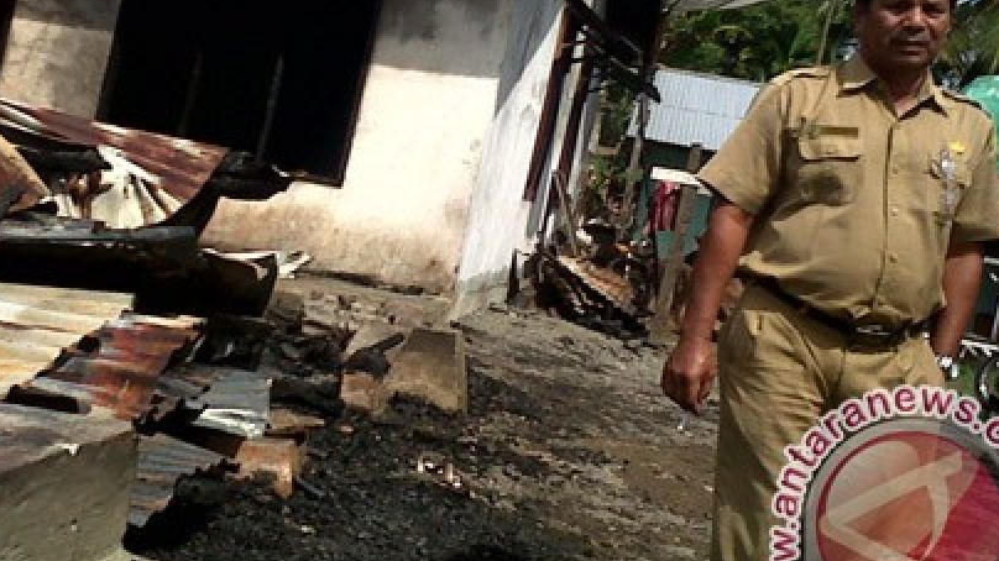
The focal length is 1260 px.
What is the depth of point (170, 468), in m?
3.79
